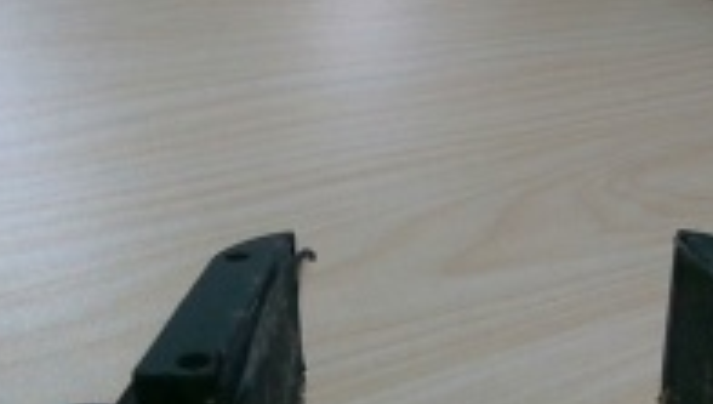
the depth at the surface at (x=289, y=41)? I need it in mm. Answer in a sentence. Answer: Relative to the camera, the surface at (x=289, y=41) sits at a depth of 334 mm.
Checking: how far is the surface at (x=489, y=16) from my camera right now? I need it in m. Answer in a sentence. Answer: The z-distance from the camera to the surface at (x=489, y=16) is 0.391 m.
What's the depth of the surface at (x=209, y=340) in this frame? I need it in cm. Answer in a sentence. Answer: The surface at (x=209, y=340) has a depth from the camera of 7.4 cm.
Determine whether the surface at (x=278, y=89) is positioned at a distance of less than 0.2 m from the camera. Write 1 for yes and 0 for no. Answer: 0
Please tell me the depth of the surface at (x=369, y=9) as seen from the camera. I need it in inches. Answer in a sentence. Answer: The camera sees the surface at (x=369, y=9) at a depth of 14.9 in.
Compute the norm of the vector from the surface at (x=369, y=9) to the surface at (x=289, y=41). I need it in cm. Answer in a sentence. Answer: The distance from the surface at (x=369, y=9) to the surface at (x=289, y=41) is 6.1 cm.
